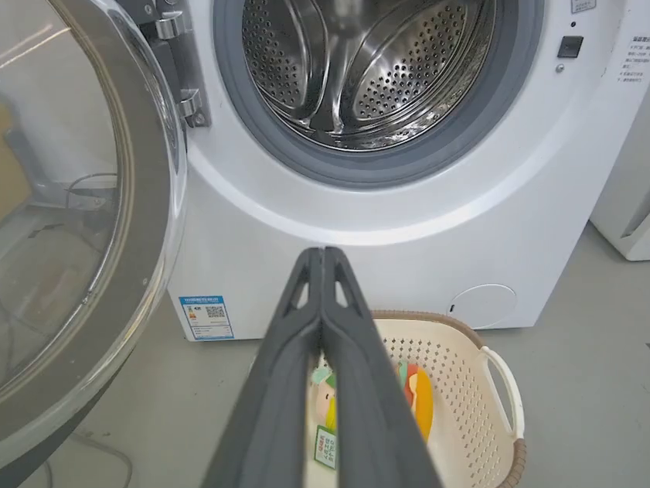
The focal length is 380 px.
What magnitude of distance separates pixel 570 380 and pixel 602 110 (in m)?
0.435

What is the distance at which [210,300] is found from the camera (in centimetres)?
59.6

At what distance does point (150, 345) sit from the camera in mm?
699

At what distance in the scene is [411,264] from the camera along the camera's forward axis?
555 millimetres

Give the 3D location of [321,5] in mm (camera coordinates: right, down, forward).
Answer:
(-8, -437, 673)

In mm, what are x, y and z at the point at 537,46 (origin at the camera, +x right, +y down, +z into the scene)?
(228, -212, 392)

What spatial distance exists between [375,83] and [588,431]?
2.273 ft

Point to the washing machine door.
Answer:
(140, 200)

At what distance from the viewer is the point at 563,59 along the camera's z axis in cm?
39.6

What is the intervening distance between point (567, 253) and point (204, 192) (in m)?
0.523

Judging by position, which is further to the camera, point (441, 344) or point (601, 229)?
point (601, 229)

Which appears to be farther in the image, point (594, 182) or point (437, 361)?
point (437, 361)

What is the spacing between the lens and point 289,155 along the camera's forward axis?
0.466m

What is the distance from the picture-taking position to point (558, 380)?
61.2 centimetres

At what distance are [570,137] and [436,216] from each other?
184 mm

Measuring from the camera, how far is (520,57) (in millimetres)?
394

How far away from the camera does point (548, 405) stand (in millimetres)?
580

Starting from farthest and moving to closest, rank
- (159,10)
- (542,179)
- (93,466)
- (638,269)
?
(638,269) > (93,466) > (542,179) > (159,10)
